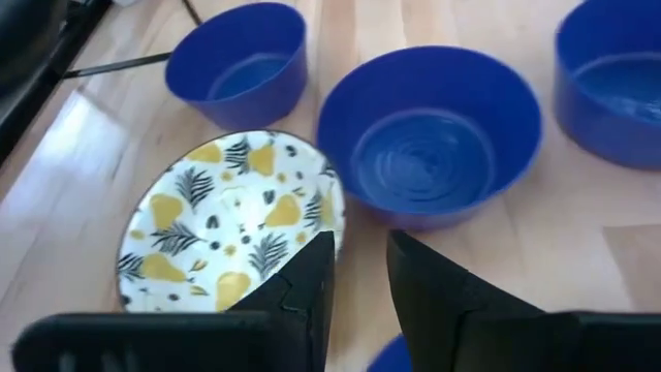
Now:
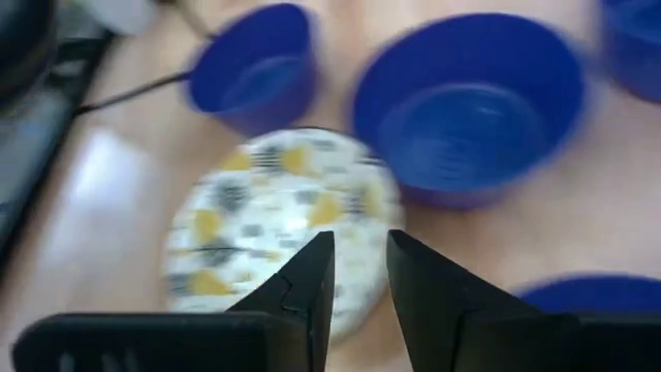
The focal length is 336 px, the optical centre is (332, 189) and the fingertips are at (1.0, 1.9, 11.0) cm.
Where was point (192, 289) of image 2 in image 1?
[148, 273]
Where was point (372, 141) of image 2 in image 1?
[335, 153]
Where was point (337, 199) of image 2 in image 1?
[297, 203]
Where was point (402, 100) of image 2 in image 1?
[374, 117]
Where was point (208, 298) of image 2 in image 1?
[163, 283]
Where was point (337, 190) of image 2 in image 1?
[297, 195]
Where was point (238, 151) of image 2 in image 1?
[211, 144]
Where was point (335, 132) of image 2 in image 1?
[301, 140]
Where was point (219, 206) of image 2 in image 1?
[185, 194]
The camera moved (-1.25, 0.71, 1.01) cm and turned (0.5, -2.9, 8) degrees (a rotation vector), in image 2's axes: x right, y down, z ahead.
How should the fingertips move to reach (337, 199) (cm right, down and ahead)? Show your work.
Same point in image 1: (297, 203)
Lens distortion: small
With the camera's turn undone = (297, 203) rotated by (-0.5, 2.9, -8) degrees = (317, 209)
Parallax in x = 317 - 337 = -20 px
Pixels from centre = 317 - 332 = -15 px
Depth = (focal length * move right - pixels from centre * move ahead) / parallax = (336 * (-1.25) - (-15) * 1.01) / (-20) = (-420 - (-15.15)) / (-20) = -404.85 / (-20) = 20.2 cm
Right of the camera = (x - centre x) * depth / focal length = (337 - 332) * 20.2 / 336 = 0.3 cm
Down from the camera = (y - centre y) * depth / focal length = (199 - 189) * 20.2 / 336 = 0.6 cm
Offset = (right, down, depth) - fingertips = (0.3, 0.6, 20.2) - (1.0, 1.9, 11.0) = (-0.7, -1.3, 9.2) cm
Between the fingers? no
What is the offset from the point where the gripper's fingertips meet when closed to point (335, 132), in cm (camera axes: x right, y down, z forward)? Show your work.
Same point in image 1: (301, 140)
Lens distortion: small
With the camera's turn undone = (301, 140) rotated by (-0.5, 2.9, -8) degrees = (312, 147)
Parallax in x = 312 - 335 = -23 px
Pixels from centre = 312 - 332 = -20 px
Depth = (focal length * move right - pixels from centre * move ahead) / parallax = (336 * (-1.25) - (-20) * 1.01) / (-23) = (-420 - (-20.2)) / (-23) = -399.8 / (-23) = 17.4 cm
Right of the camera = (x - centre x) * depth / focal length = (335 - 332) * 17.4 / 336 = 0.2 cm
Down from the camera = (y - centre y) * depth / focal length = (132 - 189) * 17.4 / 336 = -3.0 cm
Offset = (right, down, depth) - fingertips = (0.2, -3.0, 17.4) - (1.0, 1.9, 11.0) = (-0.8, -4.9, 6.4) cm
Between the fingers? no
